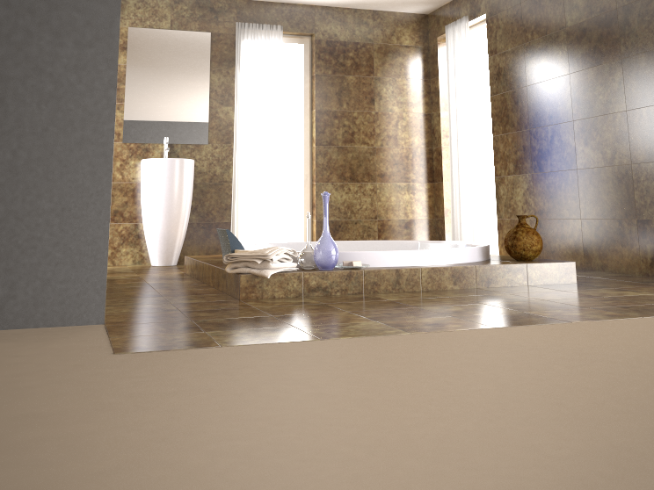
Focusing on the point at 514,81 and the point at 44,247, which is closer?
the point at 44,247

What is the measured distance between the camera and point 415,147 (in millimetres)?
7774

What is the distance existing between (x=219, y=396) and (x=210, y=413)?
154 millimetres

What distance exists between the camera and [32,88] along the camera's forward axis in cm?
307

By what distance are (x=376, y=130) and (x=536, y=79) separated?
205 centimetres

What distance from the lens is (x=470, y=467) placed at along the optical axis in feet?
4.58

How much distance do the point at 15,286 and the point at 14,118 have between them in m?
0.65

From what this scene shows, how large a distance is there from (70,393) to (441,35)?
6.29 meters

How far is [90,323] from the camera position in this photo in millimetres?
3192

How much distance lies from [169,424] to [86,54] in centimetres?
195

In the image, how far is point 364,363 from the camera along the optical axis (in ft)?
7.56

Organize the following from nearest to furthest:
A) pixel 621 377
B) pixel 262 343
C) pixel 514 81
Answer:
pixel 621 377
pixel 262 343
pixel 514 81

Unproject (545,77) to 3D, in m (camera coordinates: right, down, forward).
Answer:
(1.73, -1.29, 5.86)

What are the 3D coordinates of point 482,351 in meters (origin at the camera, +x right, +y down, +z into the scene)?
(0.47, 0.31, 2.47)

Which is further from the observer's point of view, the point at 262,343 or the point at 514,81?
the point at 514,81

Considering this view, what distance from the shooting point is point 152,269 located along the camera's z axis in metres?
6.40

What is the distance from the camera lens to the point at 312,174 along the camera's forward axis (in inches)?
297

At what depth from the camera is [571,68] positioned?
5.53 metres

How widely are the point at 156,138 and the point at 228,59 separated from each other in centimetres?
101

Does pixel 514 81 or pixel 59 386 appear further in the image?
pixel 514 81

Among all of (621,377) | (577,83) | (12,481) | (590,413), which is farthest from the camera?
(577,83)

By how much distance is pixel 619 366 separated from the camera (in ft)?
7.24

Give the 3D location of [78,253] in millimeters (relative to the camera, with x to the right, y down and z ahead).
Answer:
(-991, 25, 3162)
